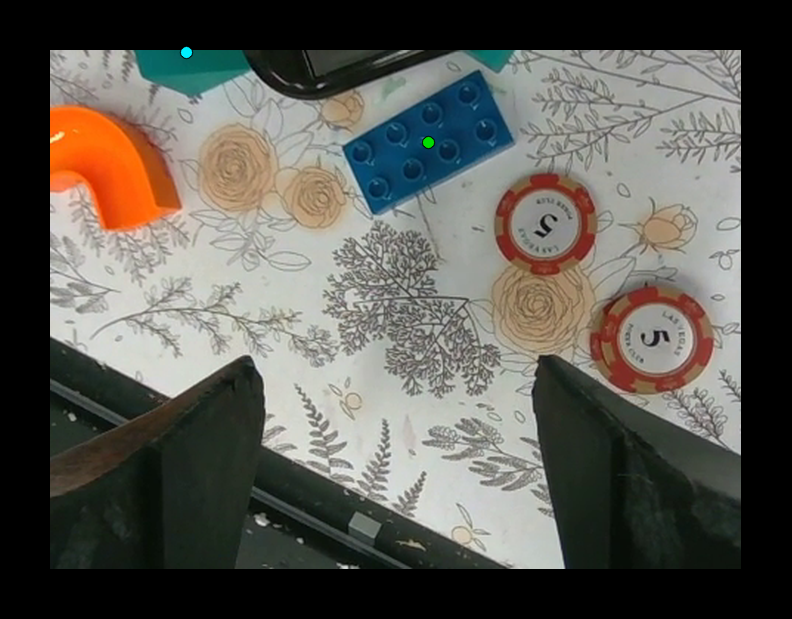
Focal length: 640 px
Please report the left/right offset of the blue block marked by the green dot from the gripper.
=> right 0.4 inches
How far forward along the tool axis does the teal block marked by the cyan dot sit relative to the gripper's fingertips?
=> around 6.5 inches
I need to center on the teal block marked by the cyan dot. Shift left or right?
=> left
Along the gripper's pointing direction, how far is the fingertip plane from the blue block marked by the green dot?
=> around 5.0 inches
